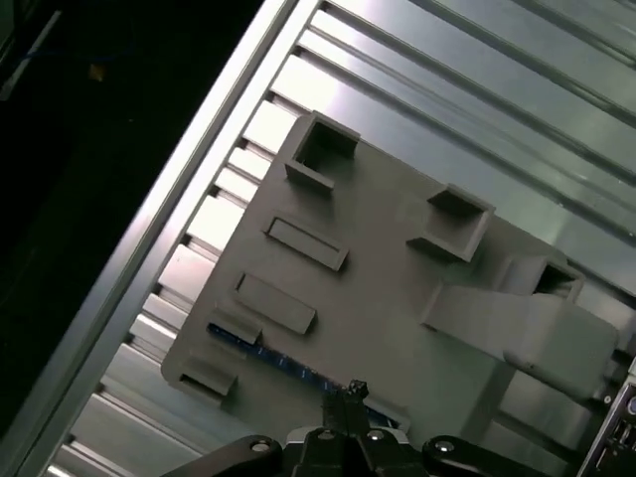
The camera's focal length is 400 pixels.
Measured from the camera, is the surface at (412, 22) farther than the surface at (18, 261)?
nope
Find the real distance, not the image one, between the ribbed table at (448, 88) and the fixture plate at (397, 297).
Roughly 15.5cm in a straight line.
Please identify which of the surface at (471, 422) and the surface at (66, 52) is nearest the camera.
Should be the surface at (471, 422).
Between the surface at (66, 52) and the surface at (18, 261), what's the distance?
~59.0cm
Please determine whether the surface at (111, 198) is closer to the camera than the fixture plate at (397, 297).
nope
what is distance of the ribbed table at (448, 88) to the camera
Approximately 28.5cm.
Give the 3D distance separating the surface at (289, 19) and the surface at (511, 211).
approx 21.2cm
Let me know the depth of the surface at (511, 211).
28.1cm.
